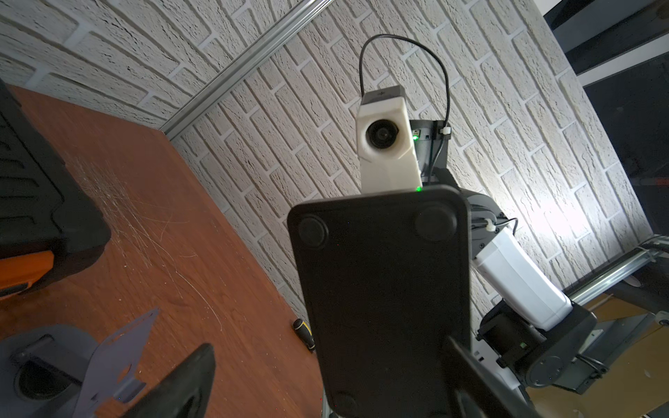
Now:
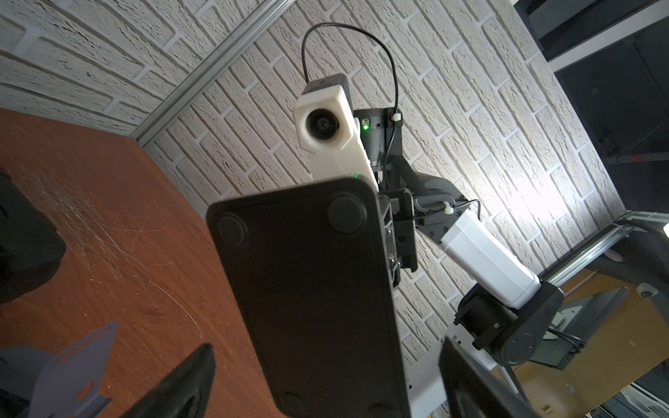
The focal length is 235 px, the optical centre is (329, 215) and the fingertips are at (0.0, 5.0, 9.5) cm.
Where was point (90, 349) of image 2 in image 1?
[133, 333]
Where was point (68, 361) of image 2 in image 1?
[116, 343]
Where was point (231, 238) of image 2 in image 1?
[310, 239]
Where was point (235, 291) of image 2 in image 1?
[305, 290]
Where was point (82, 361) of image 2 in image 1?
[126, 344]
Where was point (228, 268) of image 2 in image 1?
[303, 268]
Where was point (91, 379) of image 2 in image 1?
[130, 363]
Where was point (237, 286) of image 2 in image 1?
[308, 286]
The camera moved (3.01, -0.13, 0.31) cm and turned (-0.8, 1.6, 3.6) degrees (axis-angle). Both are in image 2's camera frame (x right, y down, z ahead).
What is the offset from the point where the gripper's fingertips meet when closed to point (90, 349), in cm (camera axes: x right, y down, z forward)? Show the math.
Match in image 1: (133, 333)
Lens distortion: small
Without the rotation = (133, 333) rotated by (0.8, -1.6, -3.6) degrees = (131, 344)
Disparity in x = 131 - 90 = 41 px
Pixels from centre = 131 - 329 = -198 px
Depth = (focal length * move right - pixels from centre * move ahead) / disparity = (235 * 3.01 - (-198) * 0.31) / 41 = (707.35 - (-61.38)) / 41 = 768.73 / 41 = 18.7 cm
Right of the camera ≈ -19.2 cm
Down from the camera ≈ 10.0 cm
Offset = (right, down, depth) - fingertips = (-19.2, 10.0, 18.7) - (0.0, 5.0, 9.5) = (-19.2, 5.0, 9.2) cm
Between the fingers? no
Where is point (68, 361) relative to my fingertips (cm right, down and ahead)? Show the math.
Match in image 1: (116, 343)
Lens distortion: small
Without the rotation = (116, 343) rotated by (0.8, -1.6, -3.6) degrees = (114, 356)
Disparity in x = 114 - 68 = 46 px
Pixels from centre = 114 - 329 = -215 px
Depth = (focal length * move right - pixels from centre * move ahead) / disparity = (235 * 3.01 - (-215) * 0.31) / 46 = (707.35 - (-66.65)) / 46 = 774 / 46 = 16.8 cm
Right of the camera ≈ -18.8 cm
Down from the camera ≈ 9.8 cm
Offset = (right, down, depth) - fingertips = (-18.8, 9.8, 16.8) - (0.0, 5.0, 9.5) = (-18.8, 4.8, 7.3) cm
Between the fingers? no
